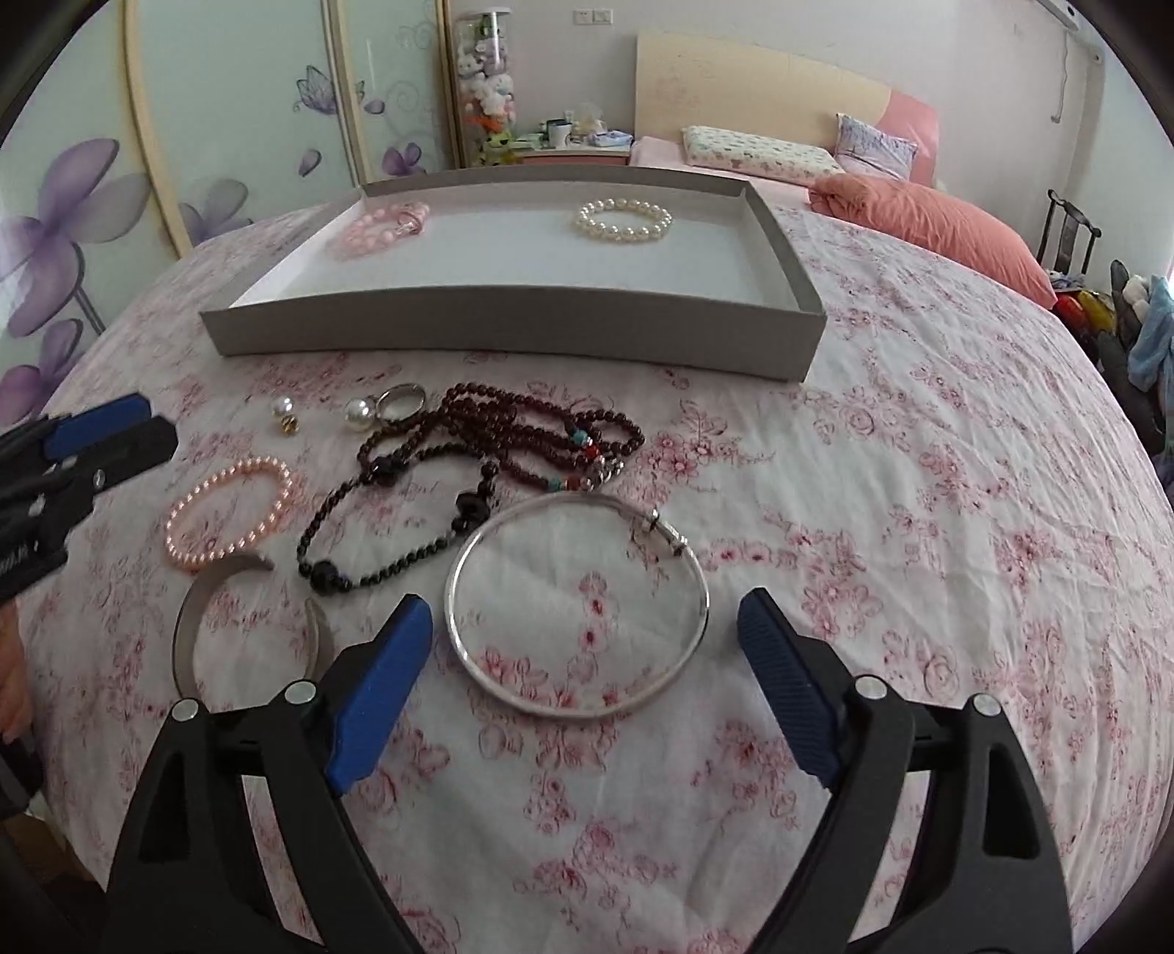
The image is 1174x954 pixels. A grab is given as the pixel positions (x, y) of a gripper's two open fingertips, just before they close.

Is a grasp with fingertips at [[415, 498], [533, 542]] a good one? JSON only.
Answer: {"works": false, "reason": "slips"}

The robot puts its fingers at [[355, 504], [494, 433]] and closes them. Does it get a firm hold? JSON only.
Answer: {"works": false, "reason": "misses"}

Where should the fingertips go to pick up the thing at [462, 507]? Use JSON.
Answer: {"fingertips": [[435, 489], [528, 505]]}

